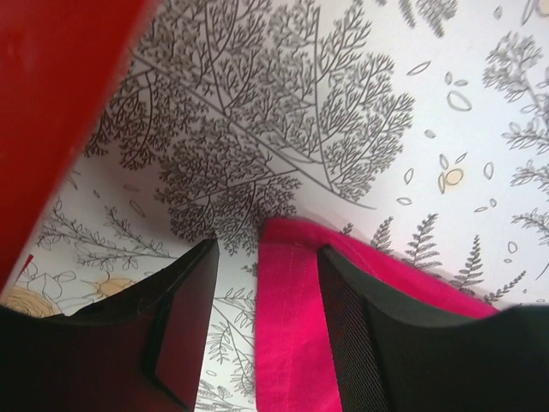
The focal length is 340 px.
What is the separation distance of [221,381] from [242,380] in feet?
0.044

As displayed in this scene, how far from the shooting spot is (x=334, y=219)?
0.146 meters

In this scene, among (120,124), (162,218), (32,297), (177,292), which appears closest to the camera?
(177,292)

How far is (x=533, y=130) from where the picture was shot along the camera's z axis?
0.127m

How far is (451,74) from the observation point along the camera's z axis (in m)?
0.113

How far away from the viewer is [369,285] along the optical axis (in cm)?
9.4

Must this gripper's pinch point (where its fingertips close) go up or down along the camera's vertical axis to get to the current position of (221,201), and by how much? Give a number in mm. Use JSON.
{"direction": "up", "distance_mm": 21}

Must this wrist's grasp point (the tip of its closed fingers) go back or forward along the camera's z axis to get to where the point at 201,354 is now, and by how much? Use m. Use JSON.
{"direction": "back", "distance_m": 0.028}

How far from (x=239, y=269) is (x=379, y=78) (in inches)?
3.97

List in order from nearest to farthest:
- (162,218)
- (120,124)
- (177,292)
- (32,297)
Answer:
(177,292)
(120,124)
(162,218)
(32,297)

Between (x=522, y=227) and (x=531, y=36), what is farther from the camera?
(x=522, y=227)

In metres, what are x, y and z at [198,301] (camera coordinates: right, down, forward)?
(-0.023, 0.031, 0.114)

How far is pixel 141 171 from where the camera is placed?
0.421ft

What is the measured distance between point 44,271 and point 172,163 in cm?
8.8

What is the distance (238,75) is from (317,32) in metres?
0.028

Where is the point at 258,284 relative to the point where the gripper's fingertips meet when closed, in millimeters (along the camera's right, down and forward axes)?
(-3, 19, 18)

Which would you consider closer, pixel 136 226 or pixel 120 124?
pixel 120 124

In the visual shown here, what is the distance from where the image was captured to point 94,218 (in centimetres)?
14.0

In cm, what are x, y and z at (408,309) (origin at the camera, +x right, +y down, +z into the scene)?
(3.2, 2.3, 7.6)

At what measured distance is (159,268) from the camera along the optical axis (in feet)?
0.518

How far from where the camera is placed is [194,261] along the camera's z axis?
0.381 feet

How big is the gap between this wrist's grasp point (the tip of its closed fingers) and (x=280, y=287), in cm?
3.0

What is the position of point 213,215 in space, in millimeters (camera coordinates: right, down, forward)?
(-23, 2, 142)

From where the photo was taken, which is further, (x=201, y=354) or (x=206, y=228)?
(x=206, y=228)

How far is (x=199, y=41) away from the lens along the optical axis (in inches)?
4.08

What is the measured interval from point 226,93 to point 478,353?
0.100 metres

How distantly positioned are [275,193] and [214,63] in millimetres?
54
